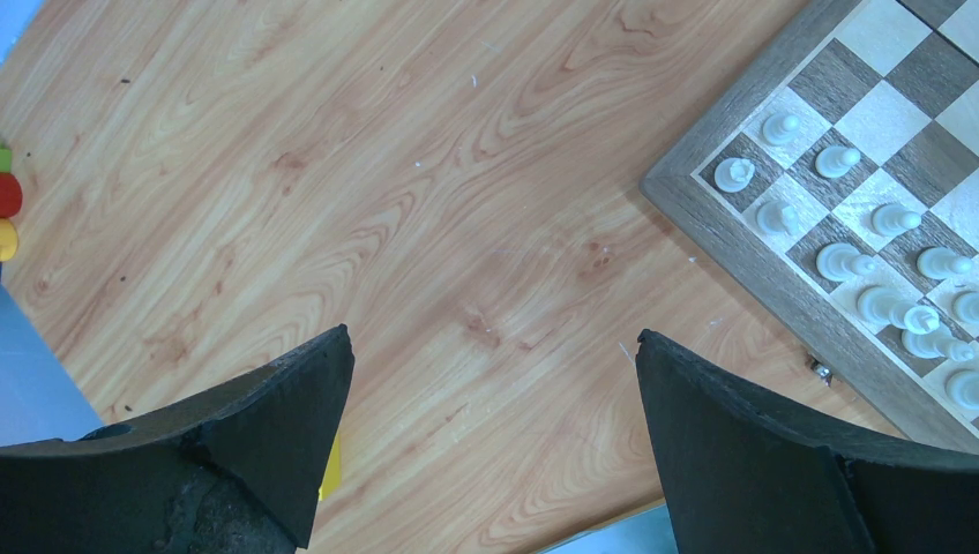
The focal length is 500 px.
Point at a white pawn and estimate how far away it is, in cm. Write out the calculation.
Pixel: (886, 308)
Opposite edges: (858, 299), (939, 321)
Size in the image = sqrt((939 - 858)**2 + (321 - 299)**2) = 84 px
Actual size ~ 4.1 cm
Distance = focal length * actual size / size in the image = 500 * 4.1 / 84 = 24.4 cm
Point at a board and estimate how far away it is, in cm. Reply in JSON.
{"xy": [868, 68], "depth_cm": 24.2}
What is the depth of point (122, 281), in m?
0.403
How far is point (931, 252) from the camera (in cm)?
24.1
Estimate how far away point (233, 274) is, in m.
0.376
